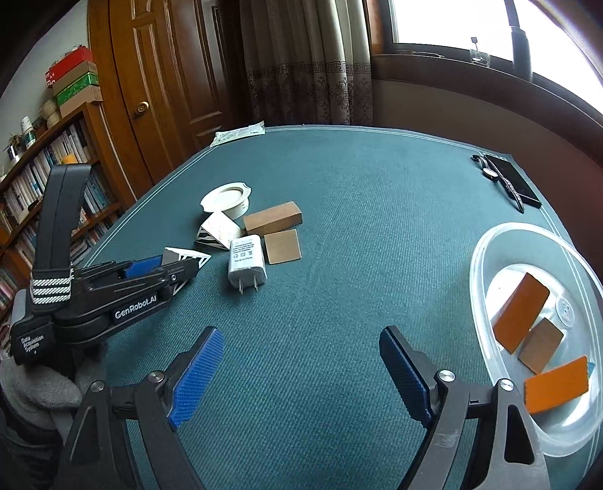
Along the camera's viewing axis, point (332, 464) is 98 millimetres out.
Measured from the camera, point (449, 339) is 139 millimetres away.
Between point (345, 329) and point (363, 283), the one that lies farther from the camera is point (363, 283).
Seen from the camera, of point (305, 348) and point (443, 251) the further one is point (443, 251).
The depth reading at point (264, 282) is 194 millimetres.
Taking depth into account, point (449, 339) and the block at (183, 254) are 231 millimetres apart.
